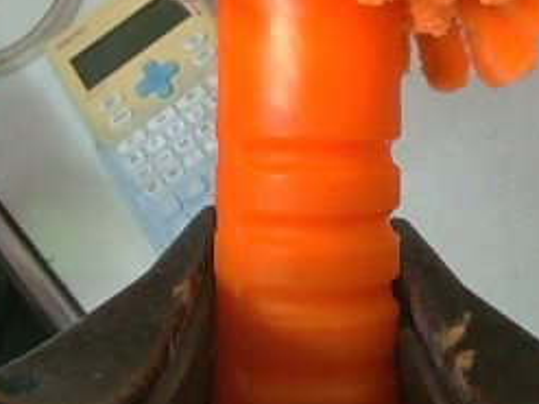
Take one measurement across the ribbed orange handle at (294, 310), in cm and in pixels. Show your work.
Real size ≈ 2.2 cm
Edges: (218, 310), (395, 312)
Size in pixels = √((395 - 218)² + (312 - 310)²) = 177 px
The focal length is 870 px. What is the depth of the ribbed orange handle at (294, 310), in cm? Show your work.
Depth = focal length · real size / size in pixels = 870 · 2.2 / 177 = 10.8 cm
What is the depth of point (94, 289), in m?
0.369
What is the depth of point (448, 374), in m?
0.082
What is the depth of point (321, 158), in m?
0.103
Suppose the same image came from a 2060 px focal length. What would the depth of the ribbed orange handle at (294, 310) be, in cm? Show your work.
Depth = focal length · real size / size in pixels = 2060 · 2.2 / 177 = 25.6 cm
